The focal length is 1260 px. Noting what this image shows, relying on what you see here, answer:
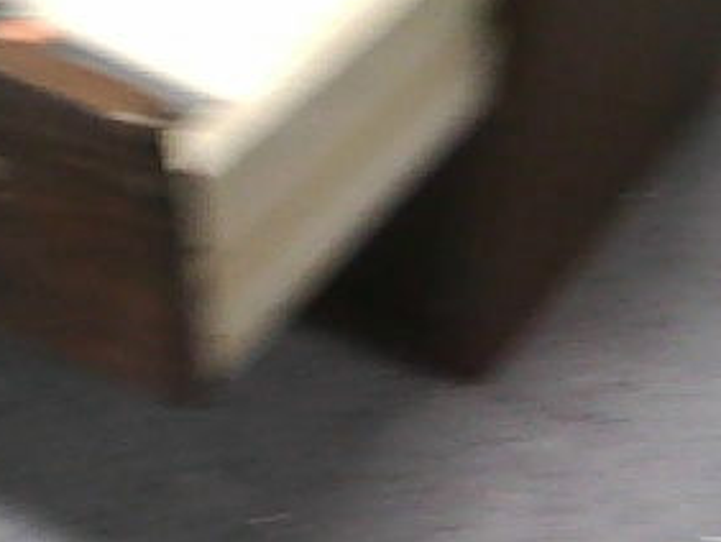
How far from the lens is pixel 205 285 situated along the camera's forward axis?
276 mm

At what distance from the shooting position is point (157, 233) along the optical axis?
0.833ft

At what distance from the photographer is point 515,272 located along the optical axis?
43.5 cm

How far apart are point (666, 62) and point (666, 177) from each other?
64mm

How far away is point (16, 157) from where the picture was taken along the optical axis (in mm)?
263

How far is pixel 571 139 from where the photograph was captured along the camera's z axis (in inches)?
17.02

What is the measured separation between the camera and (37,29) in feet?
1.25

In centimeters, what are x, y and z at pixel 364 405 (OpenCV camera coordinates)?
(0.1, 4.6, 43.8)

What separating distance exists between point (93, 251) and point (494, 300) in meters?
0.19

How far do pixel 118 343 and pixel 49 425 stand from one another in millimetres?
156

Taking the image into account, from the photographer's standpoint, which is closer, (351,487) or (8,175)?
(8,175)

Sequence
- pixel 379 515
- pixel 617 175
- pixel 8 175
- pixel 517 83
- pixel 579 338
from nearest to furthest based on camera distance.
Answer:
pixel 8 175
pixel 517 83
pixel 379 515
pixel 579 338
pixel 617 175

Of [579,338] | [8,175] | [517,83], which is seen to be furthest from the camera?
[579,338]

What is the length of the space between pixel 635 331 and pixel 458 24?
0.17 meters

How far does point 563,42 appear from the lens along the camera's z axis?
15.31 inches

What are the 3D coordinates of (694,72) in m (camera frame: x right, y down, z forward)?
(0.146, -0.087, 0.548)

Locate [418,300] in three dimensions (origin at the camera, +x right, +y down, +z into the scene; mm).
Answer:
(20, 10, 436)

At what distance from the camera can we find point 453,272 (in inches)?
16.52

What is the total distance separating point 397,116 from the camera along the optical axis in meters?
0.33

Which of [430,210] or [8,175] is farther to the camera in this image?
[430,210]

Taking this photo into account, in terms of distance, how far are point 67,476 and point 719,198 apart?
29.3 cm

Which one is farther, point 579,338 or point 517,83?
point 579,338

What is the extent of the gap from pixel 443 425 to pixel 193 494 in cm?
8.6
